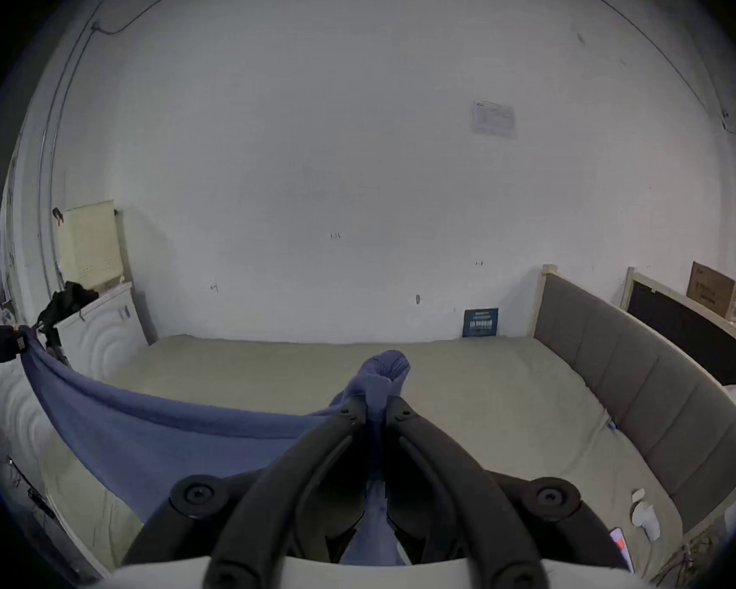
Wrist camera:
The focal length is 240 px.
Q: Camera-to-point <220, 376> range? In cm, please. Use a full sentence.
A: Along the camera's viewing axis, point <220, 376> is 82.1 cm out.
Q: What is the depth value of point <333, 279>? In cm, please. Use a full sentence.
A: Point <333, 279> has a depth from the camera of 102.4 cm.
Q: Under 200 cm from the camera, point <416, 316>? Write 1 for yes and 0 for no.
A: 1
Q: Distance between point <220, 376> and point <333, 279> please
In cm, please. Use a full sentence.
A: distance from point <220, 376> to point <333, 279> is roughly 62.5 cm
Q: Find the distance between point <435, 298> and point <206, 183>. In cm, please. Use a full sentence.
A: Point <435, 298> and point <206, 183> are 117.9 cm apart.
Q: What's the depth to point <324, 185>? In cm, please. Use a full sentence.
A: From the viewpoint of this photo, point <324, 185> is 89.1 cm away.
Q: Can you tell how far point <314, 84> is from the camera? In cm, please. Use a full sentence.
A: From the viewpoint of this photo, point <314, 84> is 73.2 cm away.
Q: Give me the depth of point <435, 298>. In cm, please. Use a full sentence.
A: Along the camera's viewing axis, point <435, 298> is 103.9 cm out.
